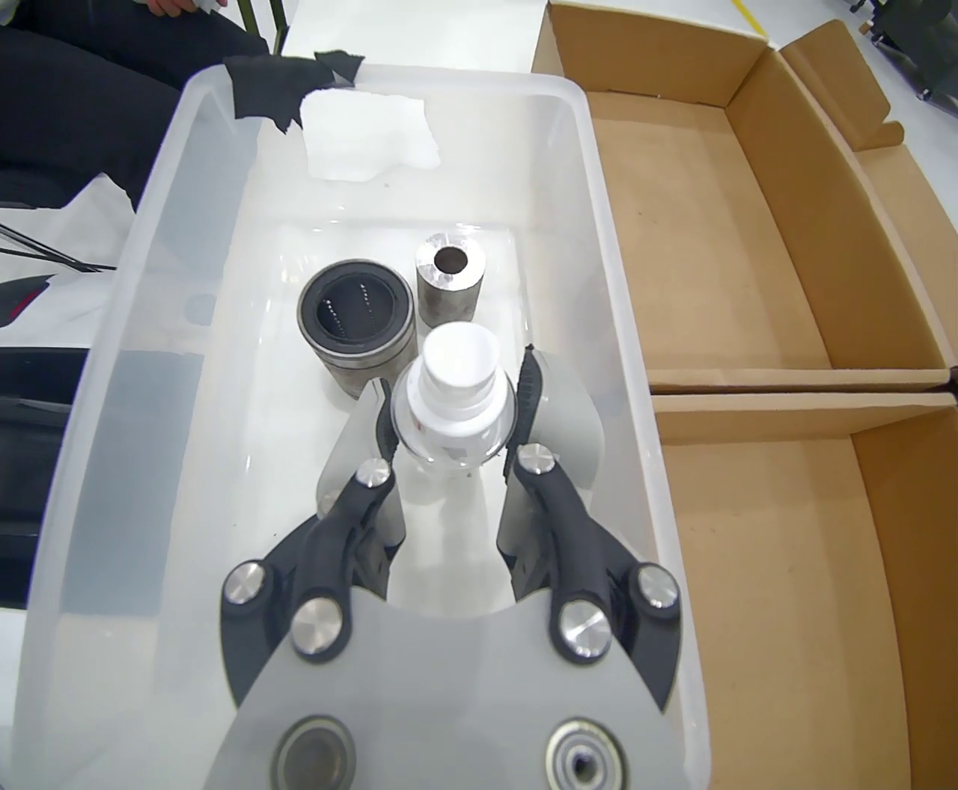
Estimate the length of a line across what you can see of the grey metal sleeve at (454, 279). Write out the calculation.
True size ~ 3.5 cm
Edges: (417, 281), (483, 278)
Apparent size = sqrt((483 - 417)**2 + (281 - 278)**2) = 66 px
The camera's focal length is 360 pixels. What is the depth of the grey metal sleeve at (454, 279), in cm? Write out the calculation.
Depth = focal length * true size / apparent size = 360 * 3.5 / 66 = 19.1 cm
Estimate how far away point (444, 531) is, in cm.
19.6
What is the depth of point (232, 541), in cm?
18.5
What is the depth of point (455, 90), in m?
0.176
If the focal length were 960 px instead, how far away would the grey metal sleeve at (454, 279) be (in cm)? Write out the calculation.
Depth = focal length * true size / apparent size = 960 * 3.5 / 66 = 50.9 cm
